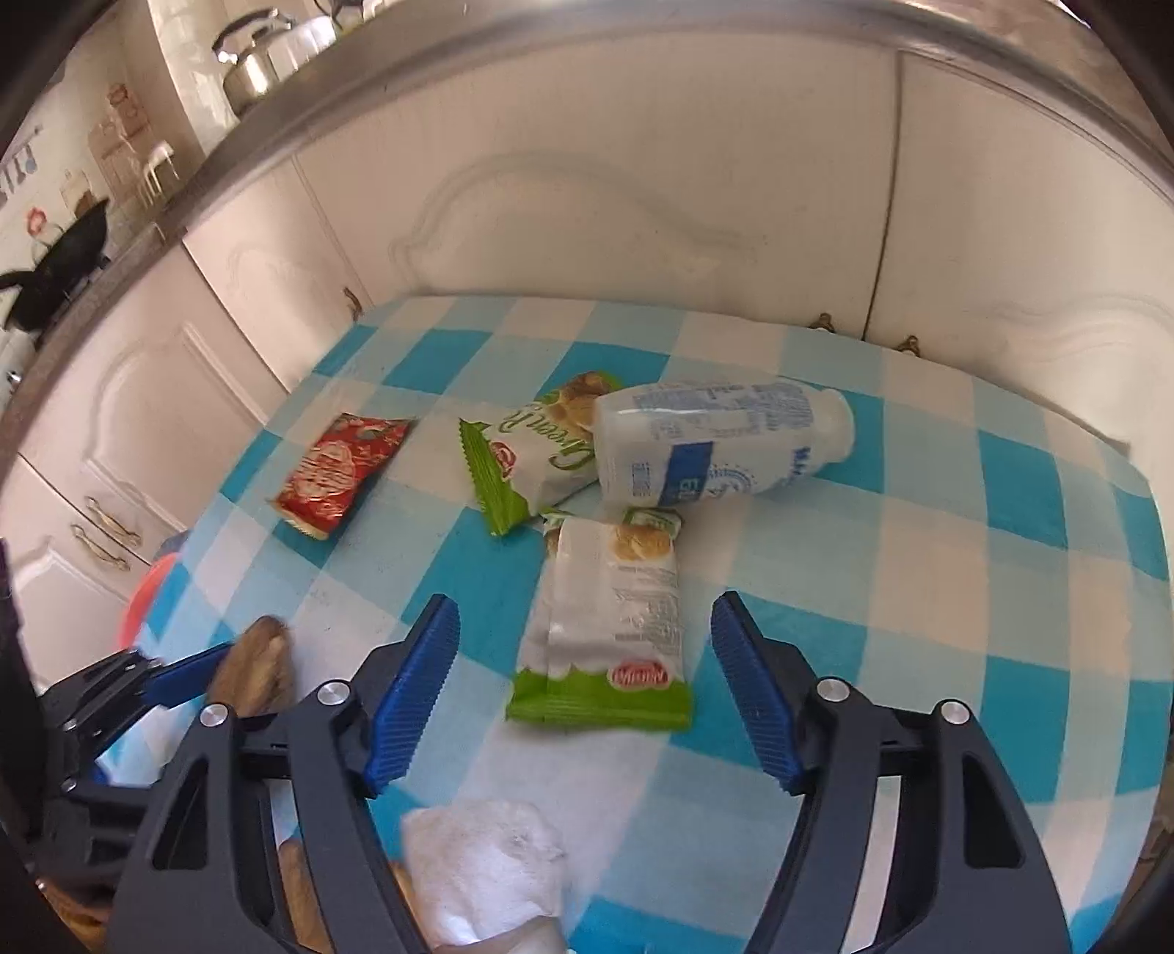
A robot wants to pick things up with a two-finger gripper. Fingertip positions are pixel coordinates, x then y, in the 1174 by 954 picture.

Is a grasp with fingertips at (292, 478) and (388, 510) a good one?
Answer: Yes

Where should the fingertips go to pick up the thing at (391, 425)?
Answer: [[296, 543], [394, 409]]

